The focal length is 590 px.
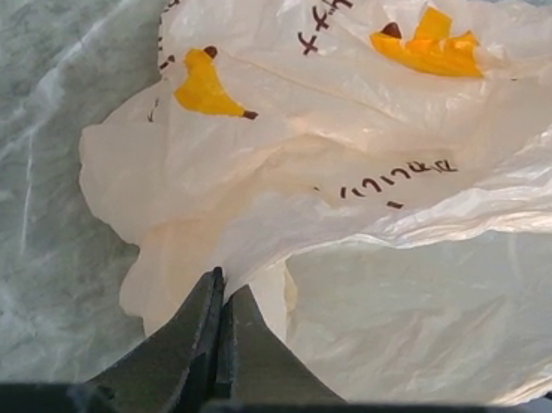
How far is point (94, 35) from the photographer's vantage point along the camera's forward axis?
278 mm

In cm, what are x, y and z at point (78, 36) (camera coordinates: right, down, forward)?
(-9.4, -8.1, 27.4)

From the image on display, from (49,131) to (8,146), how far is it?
20 millimetres

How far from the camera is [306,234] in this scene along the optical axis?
0.154 meters

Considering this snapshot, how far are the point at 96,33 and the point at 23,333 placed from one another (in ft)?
0.502

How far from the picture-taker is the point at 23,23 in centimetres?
25.9

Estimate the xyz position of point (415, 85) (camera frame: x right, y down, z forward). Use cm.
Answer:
(5.5, -4.7, 23.3)

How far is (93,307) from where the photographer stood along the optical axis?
0.306 m

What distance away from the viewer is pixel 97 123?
0.287m

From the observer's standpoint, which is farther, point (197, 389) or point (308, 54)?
point (308, 54)

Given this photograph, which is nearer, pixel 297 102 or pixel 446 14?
pixel 297 102

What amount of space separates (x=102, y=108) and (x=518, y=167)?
7.59 inches

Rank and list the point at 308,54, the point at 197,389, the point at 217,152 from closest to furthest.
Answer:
the point at 197,389 → the point at 217,152 → the point at 308,54

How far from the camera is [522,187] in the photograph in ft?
0.650

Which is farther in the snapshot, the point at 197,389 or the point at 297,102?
the point at 297,102

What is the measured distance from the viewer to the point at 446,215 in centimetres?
18.3

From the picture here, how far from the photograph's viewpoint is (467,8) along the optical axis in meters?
0.262

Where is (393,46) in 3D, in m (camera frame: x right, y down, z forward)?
(0.049, -0.067, 0.248)

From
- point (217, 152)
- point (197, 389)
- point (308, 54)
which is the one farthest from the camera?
point (308, 54)

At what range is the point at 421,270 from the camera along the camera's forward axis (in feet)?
0.846

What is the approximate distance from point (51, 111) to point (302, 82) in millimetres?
124

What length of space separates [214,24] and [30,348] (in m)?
0.184
